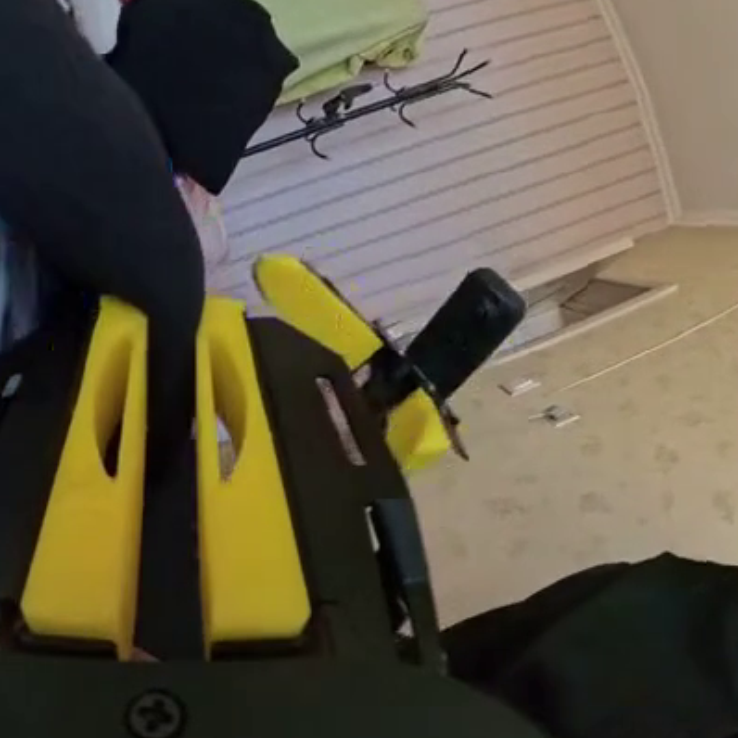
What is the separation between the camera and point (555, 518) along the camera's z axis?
1.10 meters

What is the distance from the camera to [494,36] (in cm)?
241.1

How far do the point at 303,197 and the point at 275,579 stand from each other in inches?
97.50

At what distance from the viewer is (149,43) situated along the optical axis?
0.60 meters

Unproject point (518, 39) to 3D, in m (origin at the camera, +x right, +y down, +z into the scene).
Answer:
(0.902, -1.641, 2.443)

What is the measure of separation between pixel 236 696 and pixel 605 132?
3.19 metres

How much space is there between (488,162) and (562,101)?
0.59m

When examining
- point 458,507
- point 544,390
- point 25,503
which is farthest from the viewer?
point 544,390

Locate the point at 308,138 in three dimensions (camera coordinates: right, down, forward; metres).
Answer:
(-0.236, -1.071, 2.304)

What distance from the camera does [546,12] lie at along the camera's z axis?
244.5cm

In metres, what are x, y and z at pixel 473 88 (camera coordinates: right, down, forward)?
(0.606, -1.356, 2.442)

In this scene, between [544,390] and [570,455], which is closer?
[570,455]

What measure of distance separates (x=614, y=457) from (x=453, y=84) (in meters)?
1.94

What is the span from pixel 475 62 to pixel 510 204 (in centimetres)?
73.5

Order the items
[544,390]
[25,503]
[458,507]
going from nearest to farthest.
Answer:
[25,503]
[458,507]
[544,390]

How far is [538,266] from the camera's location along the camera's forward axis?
2671 mm

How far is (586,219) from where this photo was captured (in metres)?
2.70

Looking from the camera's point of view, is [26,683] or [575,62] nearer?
[26,683]

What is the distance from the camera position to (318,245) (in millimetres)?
2452

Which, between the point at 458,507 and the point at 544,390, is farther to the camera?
the point at 544,390

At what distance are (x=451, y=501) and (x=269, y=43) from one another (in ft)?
3.52

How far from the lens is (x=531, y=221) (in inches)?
103.53

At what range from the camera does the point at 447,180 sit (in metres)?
2.51
